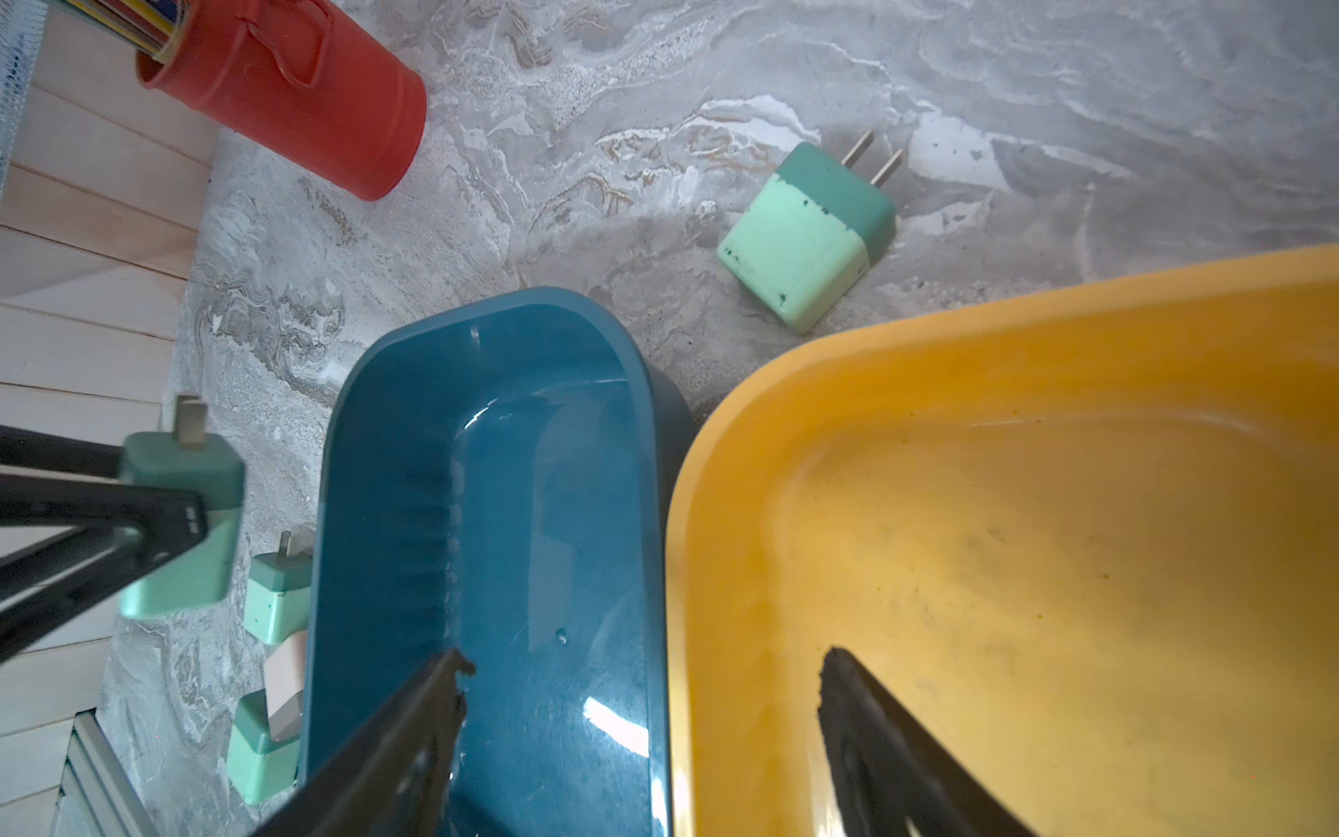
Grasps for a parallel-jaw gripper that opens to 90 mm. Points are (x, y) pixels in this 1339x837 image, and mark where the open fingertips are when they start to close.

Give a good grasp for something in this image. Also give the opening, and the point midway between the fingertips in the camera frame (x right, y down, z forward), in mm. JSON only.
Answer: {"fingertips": [[743, 329], [881, 173]], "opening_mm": 68, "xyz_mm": [59, -54, 172]}

